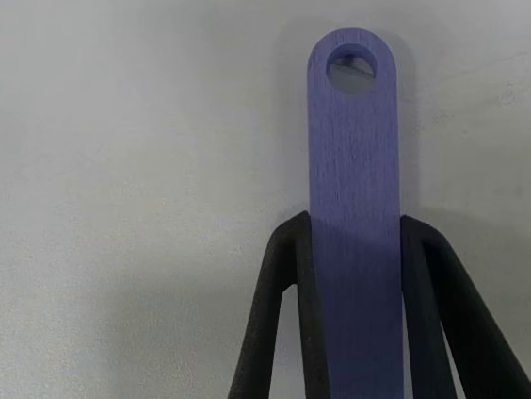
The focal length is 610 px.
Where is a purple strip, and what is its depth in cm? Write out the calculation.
Position in the image: (350, 118)
Edge pixels: (312, 251), (399, 249)
Size in the image = sqrt((399 - 312)**2 + (251 - 249)**2) = 87 px
Physical size ~ 1.6 cm
Depth = focal length * physical size / size in the image = 610 * 1.6 / 87 = 11.2 cm
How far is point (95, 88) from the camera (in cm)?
12.7
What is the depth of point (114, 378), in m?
0.125
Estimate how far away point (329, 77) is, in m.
0.126
